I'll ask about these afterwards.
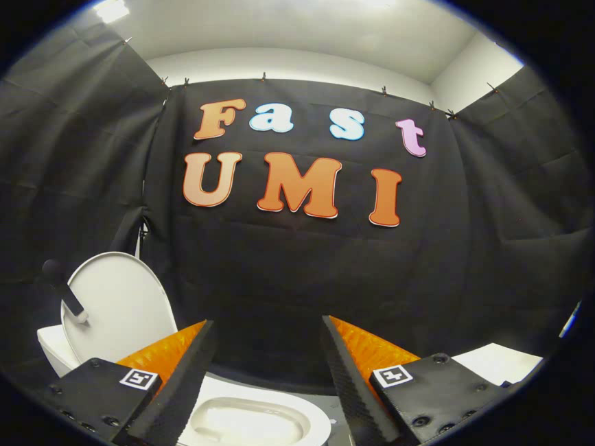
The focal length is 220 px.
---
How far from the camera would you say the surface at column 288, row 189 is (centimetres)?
around 111.5 centimeters
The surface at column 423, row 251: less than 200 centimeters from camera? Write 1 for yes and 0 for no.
1
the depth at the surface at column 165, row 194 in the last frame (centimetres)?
around 119.2 centimeters
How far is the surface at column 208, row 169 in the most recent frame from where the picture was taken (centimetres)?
around 116.4 centimeters
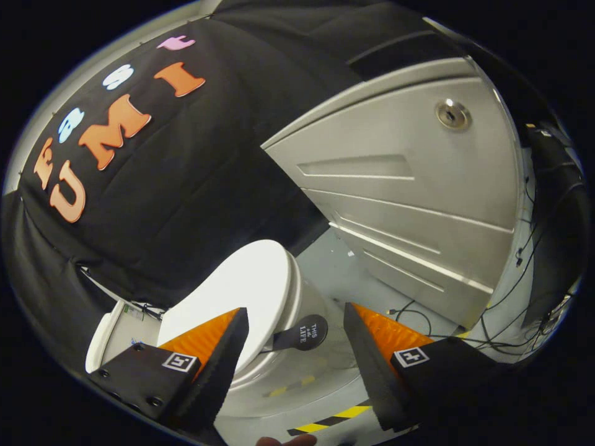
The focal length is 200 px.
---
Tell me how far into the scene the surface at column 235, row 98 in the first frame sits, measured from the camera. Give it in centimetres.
around 124.5 centimeters
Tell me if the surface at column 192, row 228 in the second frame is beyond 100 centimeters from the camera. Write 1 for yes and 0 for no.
0
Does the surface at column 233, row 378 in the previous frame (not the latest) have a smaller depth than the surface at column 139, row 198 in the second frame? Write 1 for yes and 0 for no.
0
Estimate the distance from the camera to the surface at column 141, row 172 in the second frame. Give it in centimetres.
around 44.6 centimeters
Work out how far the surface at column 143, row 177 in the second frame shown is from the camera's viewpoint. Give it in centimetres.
around 45.5 centimeters
